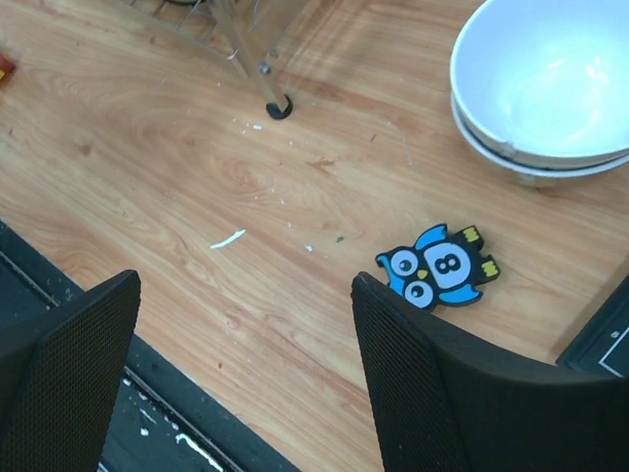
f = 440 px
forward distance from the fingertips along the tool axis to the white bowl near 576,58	16.3 cm.
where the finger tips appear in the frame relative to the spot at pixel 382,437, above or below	Above.
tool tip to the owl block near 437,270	18.7 cm.
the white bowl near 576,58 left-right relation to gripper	Right.
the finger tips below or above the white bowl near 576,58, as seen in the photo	Below.
